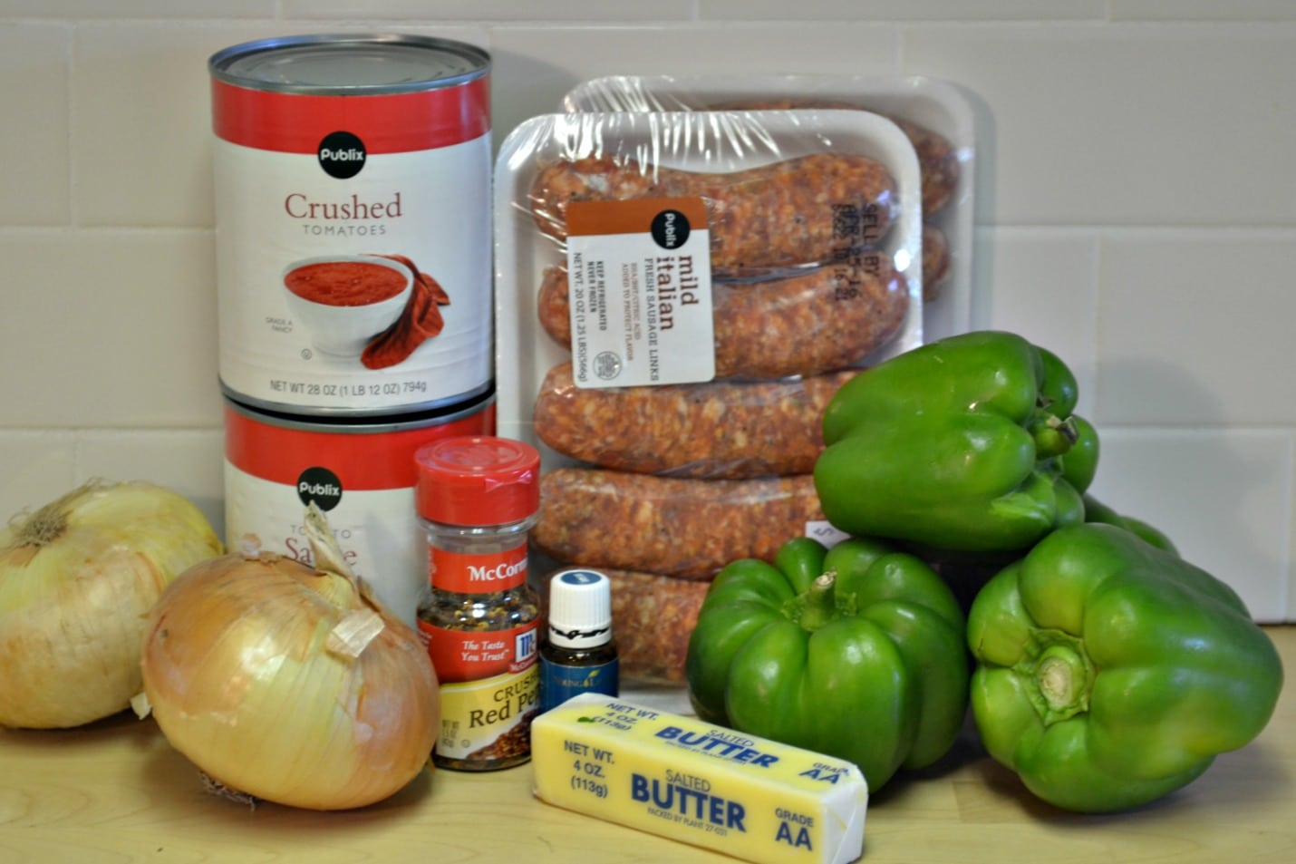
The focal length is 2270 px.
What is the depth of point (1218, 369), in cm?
86.3
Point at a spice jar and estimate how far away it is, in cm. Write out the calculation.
Position in the image: (479, 597)
Endpoints: (475, 436), (488, 768)
Apparent size = √((488 − 475)² + (768 − 436)²) = 332 px
Actual size ≈ 11.0 cm
Distance = focal length × actual size ÷ apparent size = 2270 × 11.0 ÷ 332 = 75.2 cm
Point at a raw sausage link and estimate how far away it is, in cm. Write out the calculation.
Position in the image: (783, 318)
Endpoints: (542, 324), (904, 315)
Apparent size = √((904 − 542)² + (324 − 315)²) = 362 px
Actual size ≈ 12.8 cm
Distance = focal length × actual size ÷ apparent size = 2270 × 12.8 ÷ 362 = 80.3 cm
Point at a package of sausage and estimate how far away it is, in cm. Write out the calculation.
Position in the image: (693, 327)
Endpoints: (627, 674), (763, 109)
Apparent size = √((763 − 627)² + (674 − 109)²) = 581 px
Actual size ≈ 20.5 cm
Distance = focal length × actual size ÷ apparent size = 2270 × 20.5 ÷ 581 = 80.1 cm
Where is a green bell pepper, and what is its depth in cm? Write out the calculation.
Position in the image: (1114, 668)
Endpoints: (968, 645), (1277, 697)
Apparent size = √((1277 − 968)² + (697 − 645)²) = 313 px
Actual size ≈ 9.8 cm
Distance = focal length × actual size ÷ apparent size = 2270 × 9.8 ÷ 313 = 71.1 cm
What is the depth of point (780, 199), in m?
0.795
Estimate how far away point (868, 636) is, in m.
0.719
